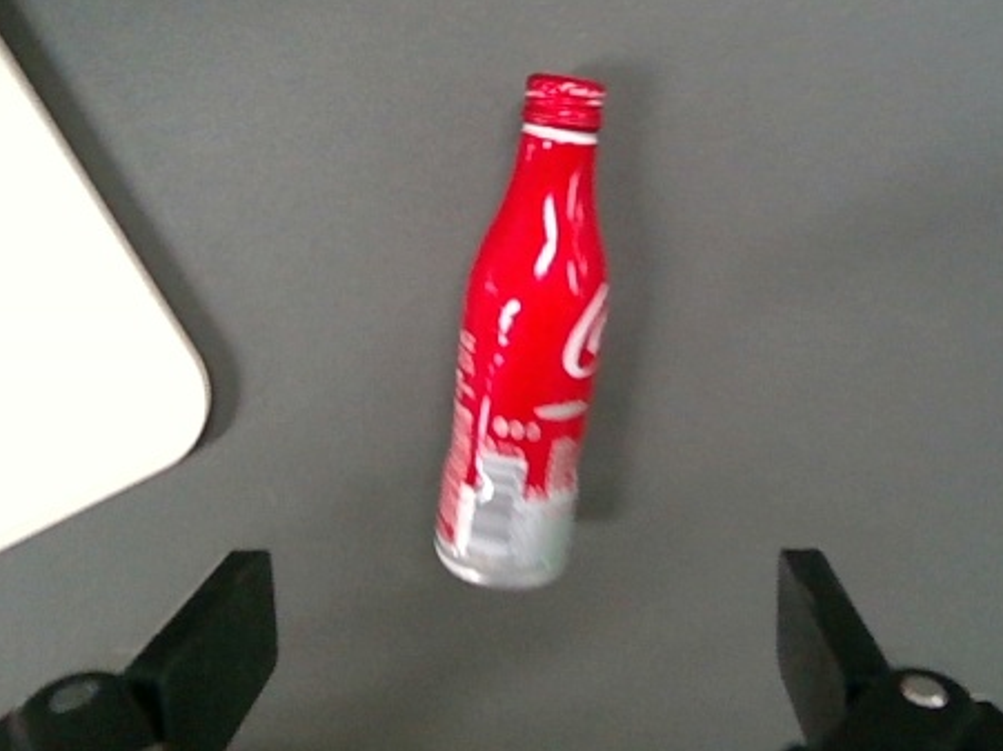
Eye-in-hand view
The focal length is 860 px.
Check whether the width of the bottle is under 70 millimetres.
=> yes
What does the bottle measure lengthwise, in mm? Answer in a sentence.
=> Lengthwise, the bottle comes in at around 186 millimetres.
From this vantage point, how far off is the bottle, in mm? Answer in a sentence.
=> The estimated depth of the bottle from the camera is 294 millimetres.
